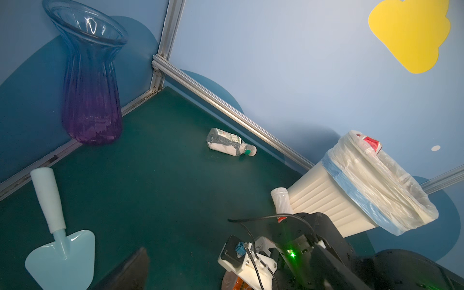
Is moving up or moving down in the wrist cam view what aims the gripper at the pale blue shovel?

For pointing at the pale blue shovel, the required shift in the wrist image is down.

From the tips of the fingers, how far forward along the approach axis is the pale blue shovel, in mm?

Along the gripper's pointing direction, the pale blue shovel lies ahead of the fingertips by 81mm.

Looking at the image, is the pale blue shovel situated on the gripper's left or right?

With respect to the fingers, the pale blue shovel is located on the left.

